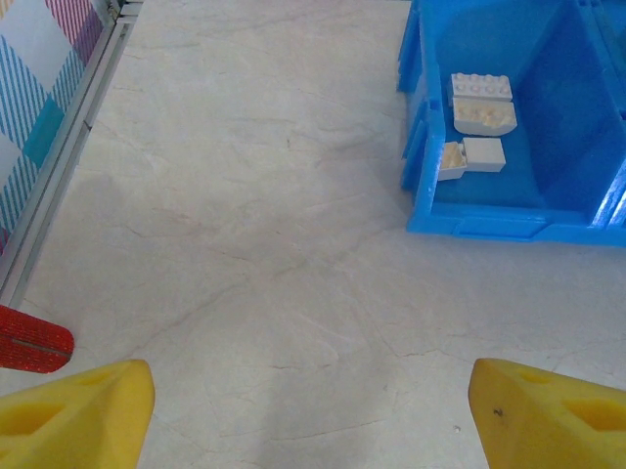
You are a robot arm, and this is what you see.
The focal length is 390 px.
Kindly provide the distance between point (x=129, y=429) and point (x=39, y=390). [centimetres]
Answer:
2.0 cm.
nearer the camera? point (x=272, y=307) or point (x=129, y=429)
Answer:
Point (x=129, y=429).
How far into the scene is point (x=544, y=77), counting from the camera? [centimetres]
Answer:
38.7 cm.
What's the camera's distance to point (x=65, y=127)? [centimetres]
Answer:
46.2 cm.
